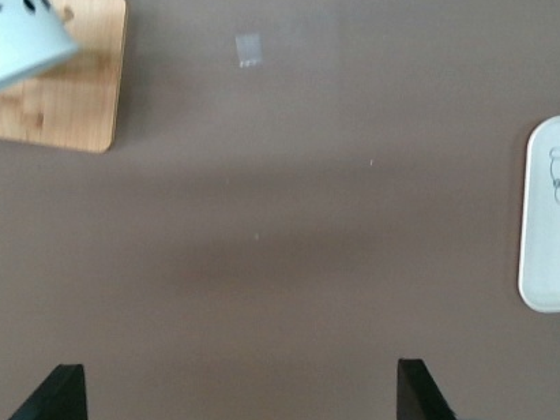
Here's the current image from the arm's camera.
Of pixel 225,59 and pixel 545,419, the one nearer the lens is pixel 225,59.
The camera depth at pixel 448,382 is 626 mm.
Pixel 241,60 sits 532 mm from the camera.
The Euclidean distance from pixel 545,419 to pixel 225,59 measures 560 mm.
In this image, the depth of pixel 454,262 is roughly 592 mm.
Seen from the camera, pixel 480,48 lies at a depth of 539 mm.
Measured from the camera, pixel 60,261 is 573 mm away.
